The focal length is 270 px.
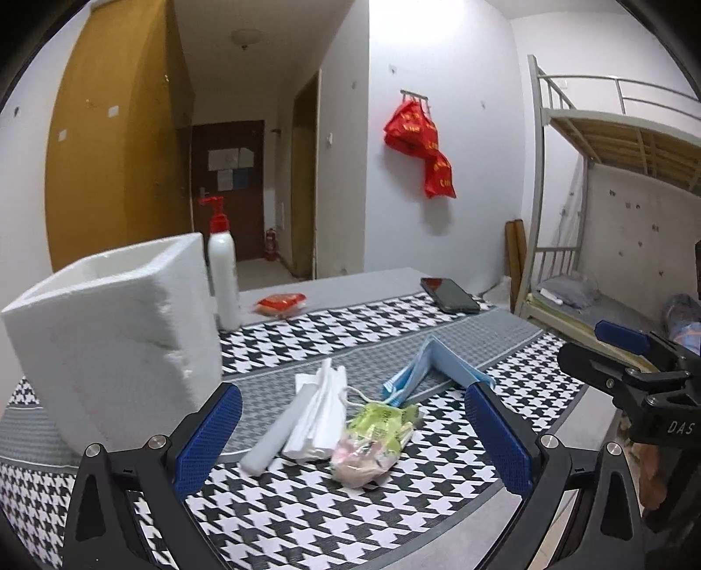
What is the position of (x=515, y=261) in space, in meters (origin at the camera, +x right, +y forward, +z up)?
(1.406, 2.002, 0.377)

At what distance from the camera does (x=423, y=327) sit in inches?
16.15

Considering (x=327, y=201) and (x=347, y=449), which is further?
(x=327, y=201)

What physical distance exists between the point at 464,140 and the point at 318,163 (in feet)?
3.639

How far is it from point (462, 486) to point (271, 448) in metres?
0.157

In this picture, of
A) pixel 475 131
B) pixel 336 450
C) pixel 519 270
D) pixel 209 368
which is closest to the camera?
pixel 336 450

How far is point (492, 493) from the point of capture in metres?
0.153

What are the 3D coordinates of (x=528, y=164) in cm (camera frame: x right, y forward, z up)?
(157.3, 179.7, 126.5)

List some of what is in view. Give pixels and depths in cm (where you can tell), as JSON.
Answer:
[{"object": "green-and-pink snack packet", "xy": [373, 443], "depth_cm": 17.8}, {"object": "mask", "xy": [443, 364], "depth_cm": 28.5}, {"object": "white foam box", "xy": [118, 342]}]

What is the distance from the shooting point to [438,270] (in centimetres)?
176.3

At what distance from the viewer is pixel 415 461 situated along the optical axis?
19.3 centimetres

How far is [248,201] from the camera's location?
3.398 metres

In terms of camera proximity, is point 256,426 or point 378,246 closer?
point 256,426

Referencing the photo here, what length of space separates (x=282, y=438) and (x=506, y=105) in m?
2.564

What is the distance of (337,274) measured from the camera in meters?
1.878

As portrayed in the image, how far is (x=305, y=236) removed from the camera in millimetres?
2828

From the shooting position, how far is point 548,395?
24.8cm

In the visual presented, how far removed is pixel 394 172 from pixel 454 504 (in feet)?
4.956
